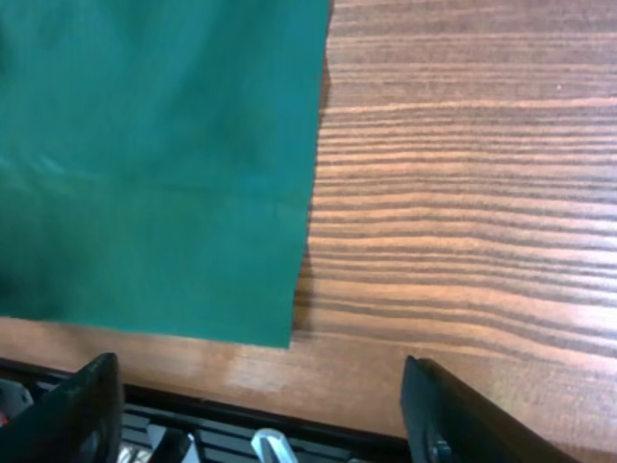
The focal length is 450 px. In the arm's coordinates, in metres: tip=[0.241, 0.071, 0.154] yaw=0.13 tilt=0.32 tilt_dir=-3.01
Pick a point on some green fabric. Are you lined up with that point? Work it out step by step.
Green fabric: pixel (74, 99)
Where the gripper would land: (375, 152)
Offset right in the picture ≈ -0.197 m
Offset up in the picture ≈ 0.015 m
Picture right, in the arm's axes = (cos(yaw), sin(yaw)) = (cos(0.13), sin(0.13)) = (0.992, 0.130)
Picture up, in the arm's axes = (-sin(yaw), cos(yaw)) = (-0.130, 0.992)
Move = offset right × picture right + offset up × picture up = -0.197 × (0.992, 0.130) + 0.015 × (-0.130, 0.992) = (-0.197, -0.011) m
Target = tip + move = (0.241, 0.071) + (-0.197, -0.011) = (0.044, 0.060) m
Distance to move = √((-0.197)² + (-0.011)²) = 0.197 m
Lined up (within 0.02 m)? 0.197 ≥ 0.02, so no
